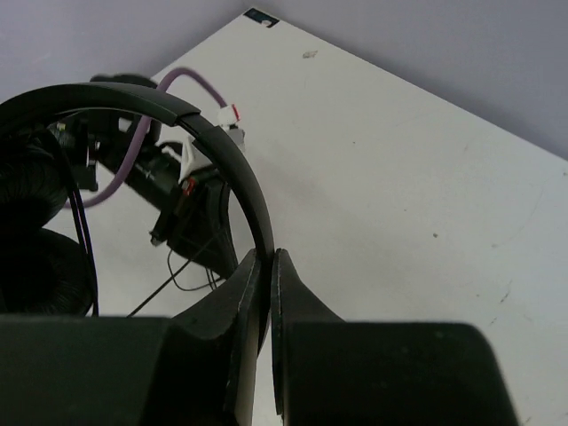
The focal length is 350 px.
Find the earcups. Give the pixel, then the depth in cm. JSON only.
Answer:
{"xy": [36, 258], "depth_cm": 17.8}

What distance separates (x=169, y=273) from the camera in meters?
0.543

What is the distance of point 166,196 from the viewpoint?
37.3 centimetres

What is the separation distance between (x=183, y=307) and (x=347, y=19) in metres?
0.597

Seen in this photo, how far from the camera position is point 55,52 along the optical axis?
692 mm

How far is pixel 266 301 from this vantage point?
0.428ft

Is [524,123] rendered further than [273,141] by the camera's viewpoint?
No

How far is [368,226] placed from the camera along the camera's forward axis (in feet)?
1.678

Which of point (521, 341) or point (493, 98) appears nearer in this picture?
point (521, 341)

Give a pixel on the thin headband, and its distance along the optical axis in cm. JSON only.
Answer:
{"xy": [232, 163], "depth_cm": 12.0}

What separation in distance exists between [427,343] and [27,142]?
0.558 ft

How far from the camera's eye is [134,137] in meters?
0.347

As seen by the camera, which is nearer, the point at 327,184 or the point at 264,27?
the point at 327,184

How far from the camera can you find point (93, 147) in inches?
14.18

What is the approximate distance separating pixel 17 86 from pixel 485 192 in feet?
2.862

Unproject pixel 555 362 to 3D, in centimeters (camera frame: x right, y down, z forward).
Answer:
(30.2, 16.1, 38.3)

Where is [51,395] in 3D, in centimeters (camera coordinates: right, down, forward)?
(-2.1, 1.6, 3.0)

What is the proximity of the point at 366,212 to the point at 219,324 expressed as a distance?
47.1 cm

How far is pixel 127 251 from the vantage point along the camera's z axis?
580 millimetres
